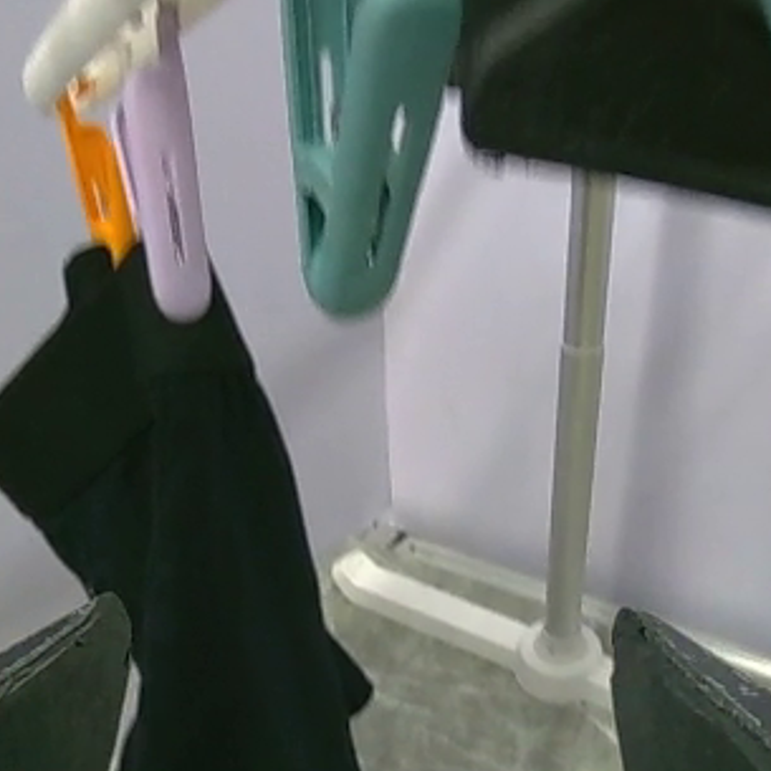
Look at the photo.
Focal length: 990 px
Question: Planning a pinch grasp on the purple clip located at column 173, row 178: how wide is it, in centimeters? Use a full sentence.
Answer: Measured across, the purple clip located at column 173, row 178 comes to 1.9 centimeters.

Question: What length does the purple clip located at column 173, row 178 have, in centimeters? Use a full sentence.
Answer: At its longest, the purple clip located at column 173, row 178 measures roughly 6.0 centimeters.

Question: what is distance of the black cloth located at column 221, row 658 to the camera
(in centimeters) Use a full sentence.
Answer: The z-distance from the camera to the black cloth located at column 221, row 658 is 28.9 centimeters.

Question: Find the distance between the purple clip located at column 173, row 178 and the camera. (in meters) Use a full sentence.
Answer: The distance from the camera to the purple clip located at column 173, row 178 is 0.243 meters.

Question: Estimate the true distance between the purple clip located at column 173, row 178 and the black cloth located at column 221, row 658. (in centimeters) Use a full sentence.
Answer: As the crow flies, the purple clip located at column 173, row 178 to the black cloth located at column 221, row 658 is 13.3 centimeters.

